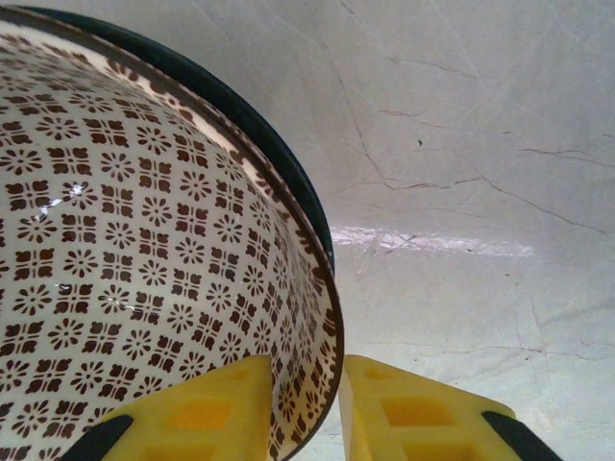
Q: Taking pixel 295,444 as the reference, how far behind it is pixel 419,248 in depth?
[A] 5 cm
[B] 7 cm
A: B
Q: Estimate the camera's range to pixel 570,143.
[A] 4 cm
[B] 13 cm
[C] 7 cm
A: B
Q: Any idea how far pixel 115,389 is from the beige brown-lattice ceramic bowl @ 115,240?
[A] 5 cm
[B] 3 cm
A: A
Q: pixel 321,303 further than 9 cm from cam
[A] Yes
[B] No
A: B
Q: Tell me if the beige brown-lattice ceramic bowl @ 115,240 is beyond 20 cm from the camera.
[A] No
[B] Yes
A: A
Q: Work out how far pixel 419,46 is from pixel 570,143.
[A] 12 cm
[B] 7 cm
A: B
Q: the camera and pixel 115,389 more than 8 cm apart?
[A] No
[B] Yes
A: B
